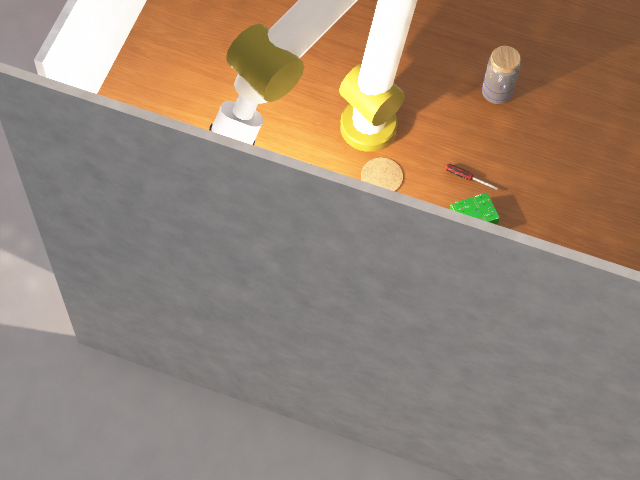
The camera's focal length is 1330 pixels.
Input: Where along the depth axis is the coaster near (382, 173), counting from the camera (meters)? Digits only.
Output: 3.08
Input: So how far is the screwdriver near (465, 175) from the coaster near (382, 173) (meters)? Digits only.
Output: 0.19
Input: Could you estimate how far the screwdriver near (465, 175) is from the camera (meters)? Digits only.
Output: 3.07
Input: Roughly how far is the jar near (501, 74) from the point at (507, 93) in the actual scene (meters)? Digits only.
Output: 0.08
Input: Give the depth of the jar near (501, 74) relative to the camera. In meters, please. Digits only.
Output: 3.07
